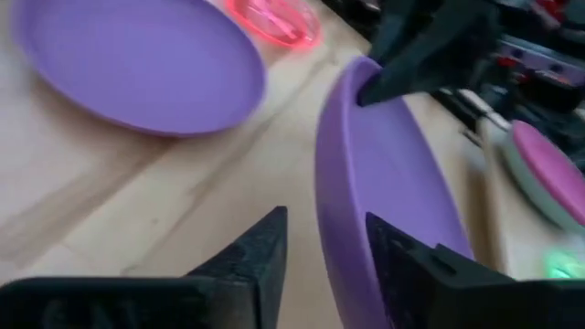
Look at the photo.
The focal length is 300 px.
(1) Compare the depth of point x=293, y=149 and point x=388, y=202; which is closer to the camera?
Solution: In the depth comparison of point x=293, y=149 and point x=388, y=202, the closer one is point x=388, y=202.
(2) Compare the depth of point x=70, y=266 and point x=289, y=96; which is closer to the camera?
Solution: In the depth comparison of point x=70, y=266 and point x=289, y=96, the closer one is point x=70, y=266.
(3) Compare the depth of point x=247, y=68 and point x=383, y=212; which is closer to the camera?
Solution: In the depth comparison of point x=247, y=68 and point x=383, y=212, the closer one is point x=383, y=212.
(4) Tell me the distance from the viewpoint to point x=50, y=37. Answer in centimeters.
Solution: By my estimate, point x=50, y=37 is 22.2 centimetres from the camera.
(5) Find the distance between point x=388, y=202 and point x=50, y=37. Answer in centimeters.
Solution: The segment joining point x=388, y=202 and point x=50, y=37 has a length of 27.3 centimetres.
(6) Tell me how far it is between point x=247, y=68 and point x=289, y=96. Answer in centimeters.
Solution: The straight-line distance between point x=247, y=68 and point x=289, y=96 is 6.0 centimetres.
